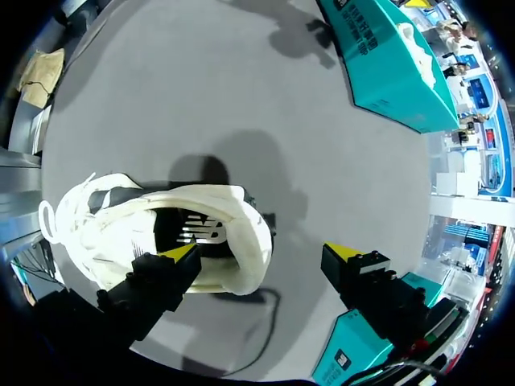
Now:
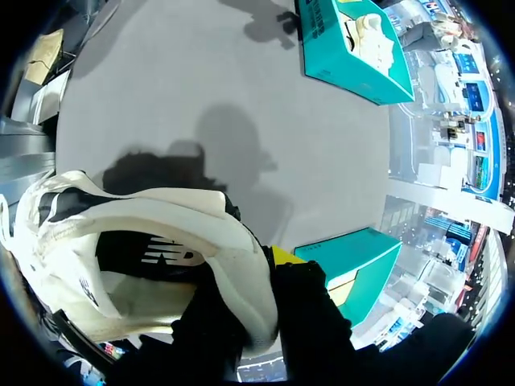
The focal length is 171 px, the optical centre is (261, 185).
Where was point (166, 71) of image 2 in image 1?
[158, 106]
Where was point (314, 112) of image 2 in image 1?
[369, 158]
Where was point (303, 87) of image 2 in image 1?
[353, 121]
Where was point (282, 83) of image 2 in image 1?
[331, 119]
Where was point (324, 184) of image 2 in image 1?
[376, 247]
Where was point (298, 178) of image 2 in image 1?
[350, 248]
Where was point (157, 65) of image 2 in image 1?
[145, 96]
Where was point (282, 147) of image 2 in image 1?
[334, 215]
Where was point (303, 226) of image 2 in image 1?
hidden
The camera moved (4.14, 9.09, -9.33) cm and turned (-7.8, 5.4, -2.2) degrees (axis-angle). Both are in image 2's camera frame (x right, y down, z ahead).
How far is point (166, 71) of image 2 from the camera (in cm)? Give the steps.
Same point in image 1: (158, 106)
Lens distortion: too large to triangulate
Depth ≈ 23.8 cm
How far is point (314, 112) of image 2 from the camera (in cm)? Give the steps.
Same point in image 1: (369, 158)
Lens distortion: too large to triangulate
Depth ≈ 34.4 cm
